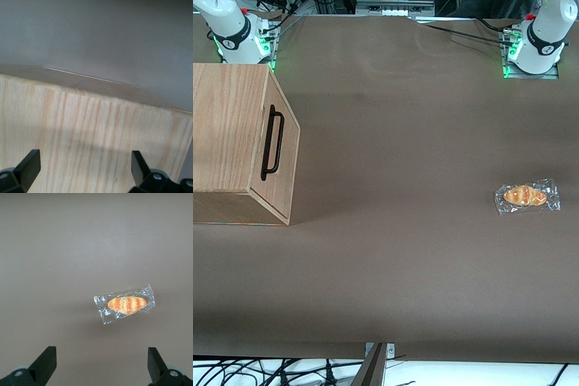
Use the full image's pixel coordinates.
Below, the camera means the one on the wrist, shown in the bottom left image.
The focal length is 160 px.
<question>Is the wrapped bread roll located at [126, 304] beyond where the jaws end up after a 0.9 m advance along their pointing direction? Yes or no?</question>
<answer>no</answer>
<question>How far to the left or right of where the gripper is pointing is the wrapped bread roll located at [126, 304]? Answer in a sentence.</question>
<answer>The sideways correction needed to align the end effector with the wrapped bread roll located at [126, 304] is 62 mm right.</answer>
